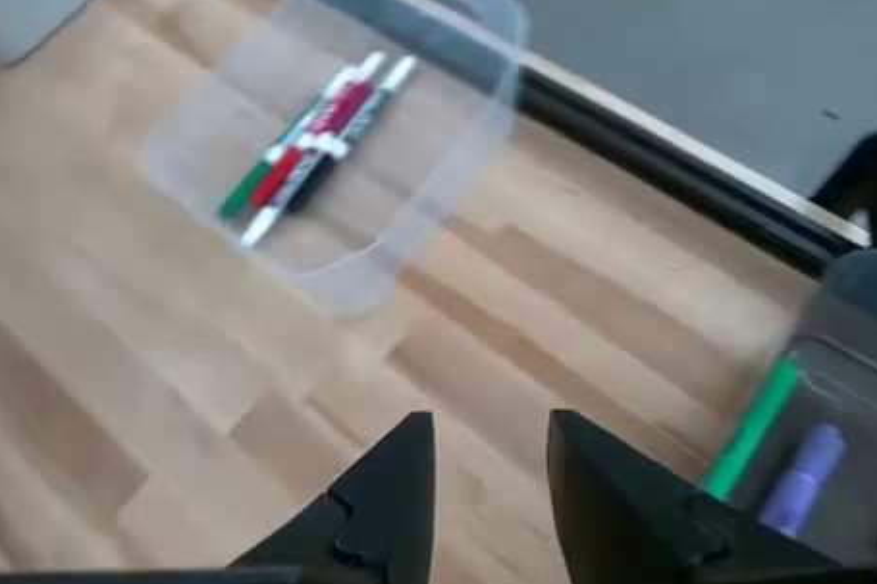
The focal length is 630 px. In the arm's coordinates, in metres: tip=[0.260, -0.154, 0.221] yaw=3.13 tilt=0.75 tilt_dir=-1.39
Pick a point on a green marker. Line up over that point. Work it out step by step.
Green marker: at (783, 376)
Spot straight below the gripper: (539, 526)
Offset right in the picture ≈ 0.128 m
Offset up in the picture ≈ 0.070 m
Picture right, in the arm's axes = (cos(yaw), sin(yaw)) = (cos(3.13), sin(3.13)) = (-1.000, 0.012)
Picture up, in the arm's axes = (-sin(yaw), cos(yaw)) = (-0.012, -1.000)
Move = offset right × picture right + offset up × picture up = 0.128 × (-1.000, 0.012) + 0.070 × (-0.012, -1.000) = (-0.129, -0.068) m
New position = tip + move = (0.260, -0.154) + (-0.129, -0.068) = (0.131, -0.222) m
Distance to move = √((-0.129)² + (-0.068)²) = 0.146 m
Lined up already (within 0.02 m)? 0.146 ≥ 0.02, so no
